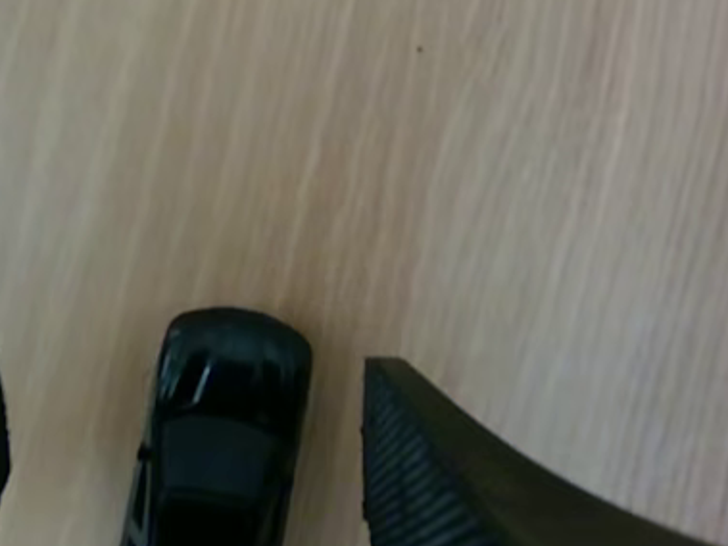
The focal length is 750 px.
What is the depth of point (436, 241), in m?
0.145
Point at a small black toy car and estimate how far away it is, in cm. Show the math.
Pixel: (212, 481)
Edge pixels: (137, 466), (290, 492)
Apparent size = sqrt((290 - 137)**2 + (492 - 466)**2) = 155 px
Real size ~ 2.7 cm
Distance = focal length * real size / apparent size = 750 * 2.7 / 155 = 13.1 cm
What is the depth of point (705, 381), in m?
0.142
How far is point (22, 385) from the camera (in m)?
0.146
